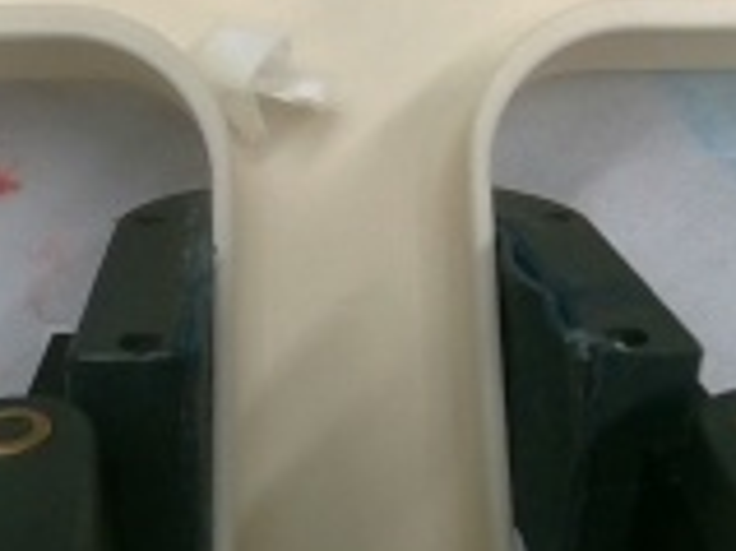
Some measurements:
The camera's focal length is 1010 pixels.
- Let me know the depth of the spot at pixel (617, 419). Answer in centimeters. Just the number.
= 7.4
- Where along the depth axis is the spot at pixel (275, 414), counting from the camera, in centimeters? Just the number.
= 9.9
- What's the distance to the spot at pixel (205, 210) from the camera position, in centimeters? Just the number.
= 9.4
